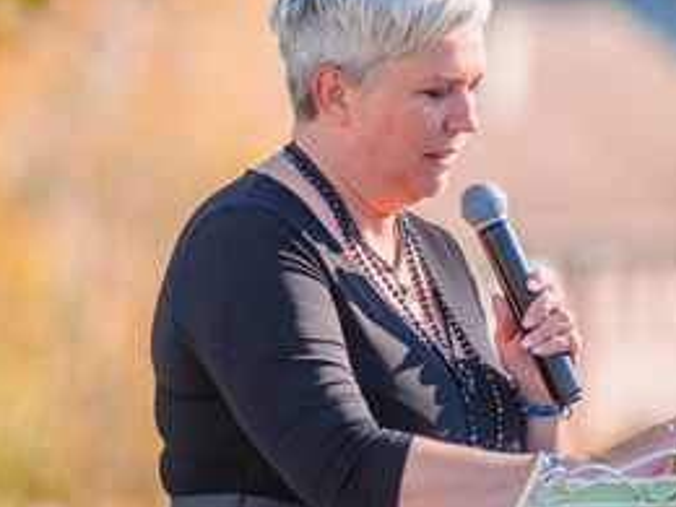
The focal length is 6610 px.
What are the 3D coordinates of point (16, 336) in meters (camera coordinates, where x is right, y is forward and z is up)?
(-2.88, 59.30, -0.75)

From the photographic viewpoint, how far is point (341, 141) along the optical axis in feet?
31.0

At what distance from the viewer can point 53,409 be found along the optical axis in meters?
60.1

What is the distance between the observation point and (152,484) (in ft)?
199

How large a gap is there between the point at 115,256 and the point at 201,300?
52.6 metres

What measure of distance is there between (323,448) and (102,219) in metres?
53.3

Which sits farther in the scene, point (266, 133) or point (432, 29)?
point (266, 133)

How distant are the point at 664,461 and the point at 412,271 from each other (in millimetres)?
1133

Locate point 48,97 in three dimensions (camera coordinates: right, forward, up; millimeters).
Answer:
(-2755, 62855, 1482)

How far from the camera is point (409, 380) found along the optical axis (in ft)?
30.8

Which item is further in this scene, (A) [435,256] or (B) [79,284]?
(B) [79,284]

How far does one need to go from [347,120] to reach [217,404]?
46 centimetres

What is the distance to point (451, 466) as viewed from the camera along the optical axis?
8.80m

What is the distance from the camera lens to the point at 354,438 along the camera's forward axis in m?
8.85

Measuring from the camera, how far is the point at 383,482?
8823 mm

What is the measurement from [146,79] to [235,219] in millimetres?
54836

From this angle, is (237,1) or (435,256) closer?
(435,256)

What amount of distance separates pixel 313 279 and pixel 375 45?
1.12 ft

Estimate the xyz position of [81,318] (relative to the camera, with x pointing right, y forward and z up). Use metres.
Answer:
(-2.34, 60.45, -0.59)

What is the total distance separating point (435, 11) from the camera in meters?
9.21

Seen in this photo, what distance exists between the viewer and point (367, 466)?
883 centimetres
